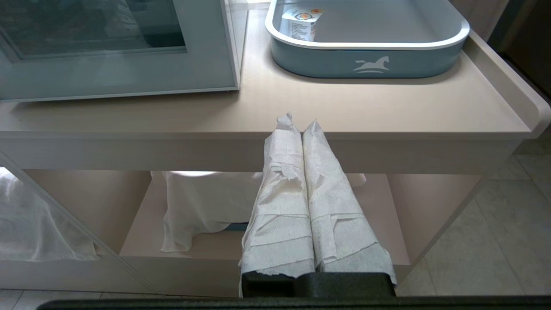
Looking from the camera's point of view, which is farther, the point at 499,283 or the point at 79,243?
the point at 499,283

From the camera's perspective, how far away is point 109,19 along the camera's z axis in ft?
1.175

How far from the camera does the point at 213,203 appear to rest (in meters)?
0.724

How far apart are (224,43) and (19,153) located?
0.400 meters

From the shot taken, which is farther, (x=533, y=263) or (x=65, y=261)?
(x=533, y=263)

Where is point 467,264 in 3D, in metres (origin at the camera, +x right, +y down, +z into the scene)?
(0.792, 0.444, 1.132)

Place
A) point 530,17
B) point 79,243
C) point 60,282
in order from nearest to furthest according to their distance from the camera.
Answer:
point 79,243, point 60,282, point 530,17

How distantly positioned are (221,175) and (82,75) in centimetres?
34.4

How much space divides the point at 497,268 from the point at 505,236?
0.526 ft

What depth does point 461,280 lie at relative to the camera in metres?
1.096

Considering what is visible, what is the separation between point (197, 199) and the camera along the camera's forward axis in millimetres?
717

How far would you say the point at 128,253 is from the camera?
31.58 inches

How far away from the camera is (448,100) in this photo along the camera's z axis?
0.421 m

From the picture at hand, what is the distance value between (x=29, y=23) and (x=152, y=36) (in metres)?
0.153

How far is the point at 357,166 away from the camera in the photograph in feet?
1.446

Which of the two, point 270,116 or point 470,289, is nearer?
point 270,116

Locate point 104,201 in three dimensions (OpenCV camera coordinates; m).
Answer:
(-0.450, 0.120, 0.737)

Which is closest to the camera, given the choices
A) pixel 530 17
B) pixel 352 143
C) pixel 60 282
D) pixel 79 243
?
pixel 352 143

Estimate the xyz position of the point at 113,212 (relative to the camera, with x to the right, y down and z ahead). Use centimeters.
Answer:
(-44.8, 15.9, 77.7)

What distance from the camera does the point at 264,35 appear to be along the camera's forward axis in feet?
1.875

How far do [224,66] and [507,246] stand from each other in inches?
55.33

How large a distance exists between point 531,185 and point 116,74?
1.780 meters

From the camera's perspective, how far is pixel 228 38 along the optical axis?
0.377 meters
